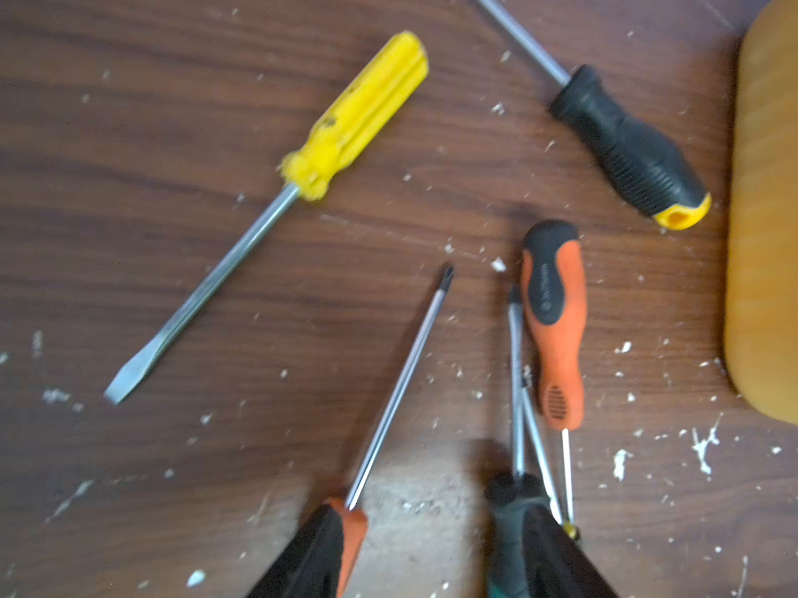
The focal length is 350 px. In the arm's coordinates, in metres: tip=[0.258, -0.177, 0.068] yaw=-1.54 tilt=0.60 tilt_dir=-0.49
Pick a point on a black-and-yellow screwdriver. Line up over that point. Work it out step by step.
Black-and-yellow screwdriver: pixel (650, 172)
Spot straight below the gripper: (388, 448)
Error right in the image: about 0.115 m
Error up in the image: about 0.113 m
Image right, in the arm's axes = (cos(yaw), sin(yaw)) = (cos(-1.54), sin(-1.54)) = (0.031, -1.000)
Image up, in the arm's axes = (-sin(yaw), cos(yaw)) = (1.000, 0.031)
Move = error right * image right + error up * image up = 0.115 * (0.031, -1.000) + 0.113 * (1.000, 0.031) = (0.117, -0.111) m
Goal = tip + move = (0.258, -0.177) + (0.117, -0.111) = (0.375, -0.288) m
Length of the move = sqrt(0.117^2 + (-0.111)^2) = 0.161 m
Lined up to begin with (within 0.02 m)? 0.161 >= 0.02, so no
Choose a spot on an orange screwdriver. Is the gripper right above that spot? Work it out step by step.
Orange screwdriver: pixel (553, 278)
Spot straight below the gripper: (388, 448)
Error right in the image: about 0.063 m
Error up in the image: about 0.065 m
Image right, in the arm's axes = (cos(yaw), sin(yaw)) = (cos(-1.54), sin(-1.54)) = (0.031, -1.000)
Image up, in the arm's axes = (-sin(yaw), cos(yaw)) = (1.000, 0.031)
Move = error right * image right + error up * image up = 0.063 * (0.031, -1.000) + 0.065 * (1.000, 0.031) = (0.067, -0.061) m
Goal = tip + move = (0.258, -0.177) + (0.067, -0.061) = (0.325, -0.238) m
Length of the move = sqrt(0.067^2 + (-0.061)^2) = 0.091 m
Lined up (within 0.02 m)? 0.091 >= 0.02, so no
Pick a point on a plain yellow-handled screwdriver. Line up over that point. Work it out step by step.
Plain yellow-handled screwdriver: pixel (394, 73)
Spot straight below the gripper: (388, 448)
Error right in the image: about -0.002 m
Error up in the image: about 0.136 m
Image right, in the arm's axes = (cos(yaw), sin(yaw)) = (cos(-1.54), sin(-1.54)) = (0.031, -1.000)
Image up, in the arm's axes = (-sin(yaw), cos(yaw)) = (1.000, 0.031)
Move = error right * image right + error up * image up = -0.002 * (0.031, -1.000) + 0.136 * (1.000, 0.031) = (0.136, 0.006) m
Goal = tip + move = (0.258, -0.177) + (0.136, 0.006) = (0.394, -0.171) m
Length of the move = sqrt(0.136^2 + 0.006^2) = 0.136 m
Lined up to begin with (within 0.02 m)? 0.136 >= 0.02, so no
